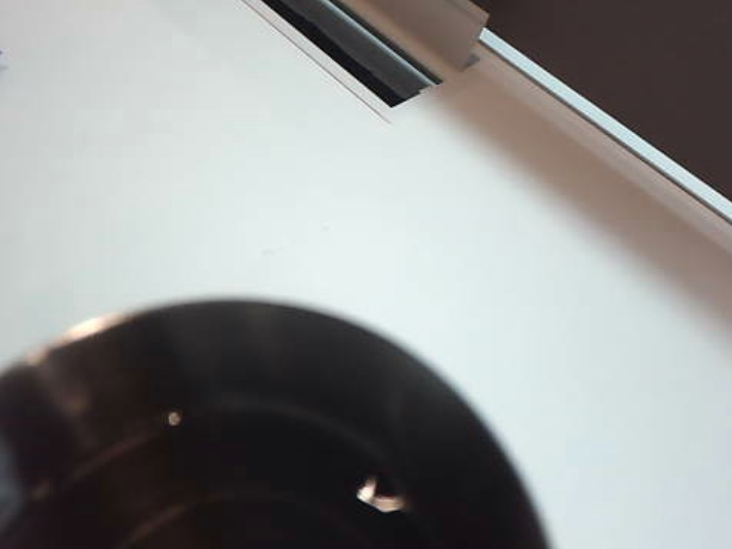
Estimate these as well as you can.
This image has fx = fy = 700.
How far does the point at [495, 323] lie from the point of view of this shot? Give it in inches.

17.5 in

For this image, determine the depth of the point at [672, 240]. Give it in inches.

20.7 in

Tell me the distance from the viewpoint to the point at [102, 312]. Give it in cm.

39.0 cm

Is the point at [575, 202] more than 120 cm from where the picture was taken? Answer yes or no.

no

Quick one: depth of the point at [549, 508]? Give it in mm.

378 mm

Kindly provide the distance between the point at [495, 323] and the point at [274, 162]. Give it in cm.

18.9 cm

